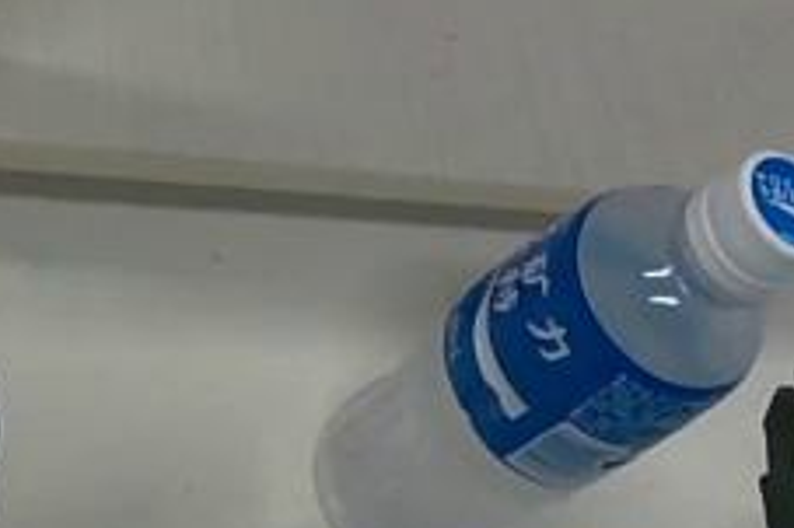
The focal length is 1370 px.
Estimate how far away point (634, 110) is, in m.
0.52
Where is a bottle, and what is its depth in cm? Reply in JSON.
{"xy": [613, 326], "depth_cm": 33.9}
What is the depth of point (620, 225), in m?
0.35
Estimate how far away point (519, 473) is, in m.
0.39
